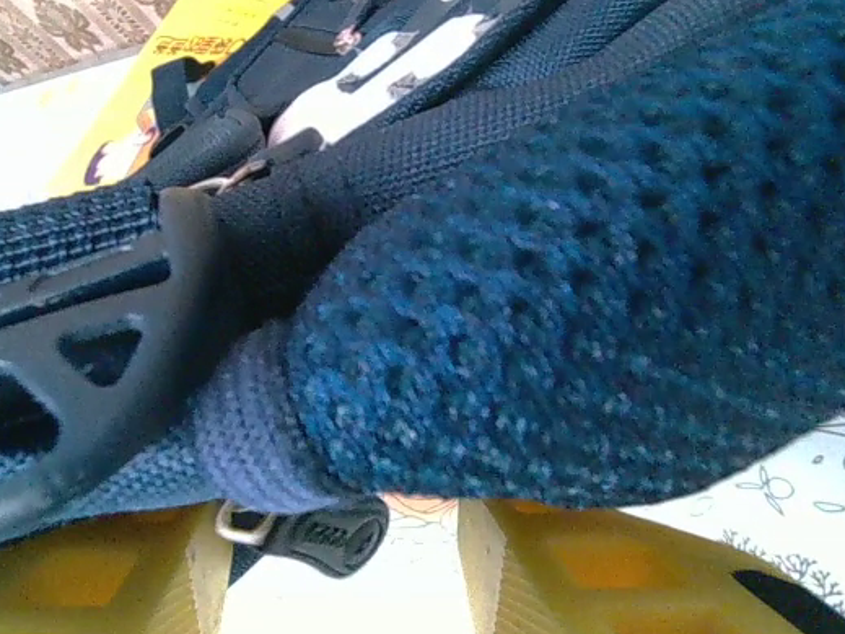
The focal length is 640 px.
(1) Compute the up-down displacement of the yellow book at x=225, y=4 from the gripper's pointing axis in the gripper's own frame.
Solution: up 0.049 metres
(2) The black strap buckle at x=62, y=369, left or right of the fingertips, and how much?
Solution: left 0.025 metres
(3) How far off is the yellow book at x=225, y=4 from whoever took this picture?
Solution: 0.443 metres
(4) The black strap buckle at x=62, y=369 - up or down from the gripper's centerline in the wrist image?
Solution: up
